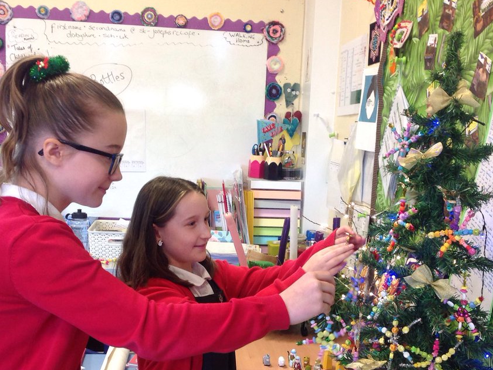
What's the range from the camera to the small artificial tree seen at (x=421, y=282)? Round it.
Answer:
Estimated at 1.3 m.
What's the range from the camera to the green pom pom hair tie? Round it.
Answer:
Estimated at 1.3 m.
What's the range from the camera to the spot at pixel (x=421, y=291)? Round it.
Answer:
Estimated at 1.3 m.
